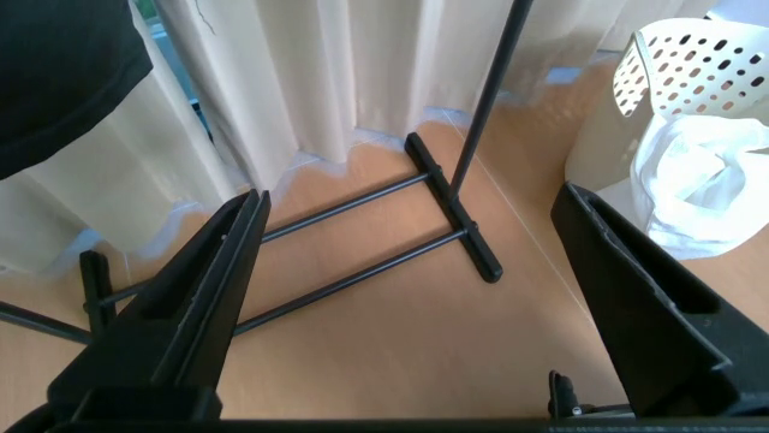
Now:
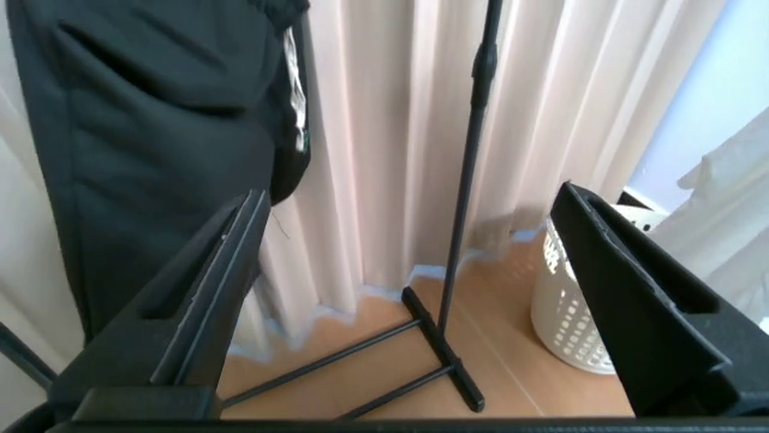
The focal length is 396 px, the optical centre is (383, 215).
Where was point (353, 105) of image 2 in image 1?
out of view
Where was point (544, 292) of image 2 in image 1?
[601, 142]
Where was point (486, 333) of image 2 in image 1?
[508, 193]
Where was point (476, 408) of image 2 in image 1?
[491, 279]
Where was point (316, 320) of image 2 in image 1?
[296, 171]
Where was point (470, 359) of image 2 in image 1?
[487, 222]
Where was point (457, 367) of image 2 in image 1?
[471, 232]
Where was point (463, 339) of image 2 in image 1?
[479, 198]
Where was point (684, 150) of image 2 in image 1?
out of view
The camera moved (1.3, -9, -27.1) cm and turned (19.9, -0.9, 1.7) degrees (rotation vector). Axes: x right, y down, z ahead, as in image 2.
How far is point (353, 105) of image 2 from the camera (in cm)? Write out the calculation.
In image 1: out of view, so can't triangulate
Depth ≈ 85.0 cm
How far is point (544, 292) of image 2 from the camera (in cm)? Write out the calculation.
In image 1: (601, 142)
Lens distortion: small
Corrected for the turn = (601, 142) rotated by (-19.9, 0.9, -1.7) degrees = (608, 274)
Parallax in x = 608 - 544 = 64 px
Pixels from centre = 608 - 383 = 225 px
Depth = (focal length * move right - pixels from centre * move ahead) / parallax = (396 * 1.3 - 225 * (-27.1)) / 64 = (514.8 - (-6097.5)) / 64 = 6612.3 / 64 = 103.3 cm
